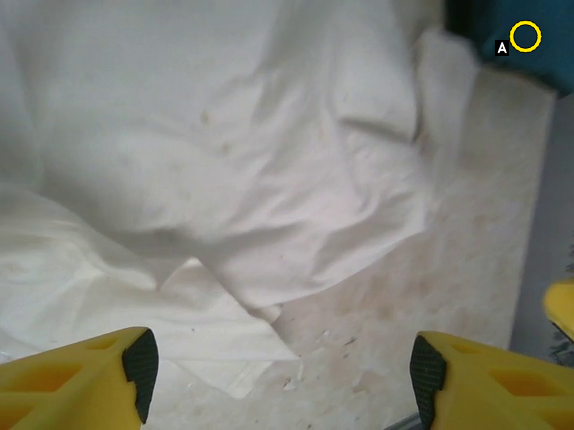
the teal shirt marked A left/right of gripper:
Right.
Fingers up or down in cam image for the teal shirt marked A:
Up.
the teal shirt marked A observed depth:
0.354 m.
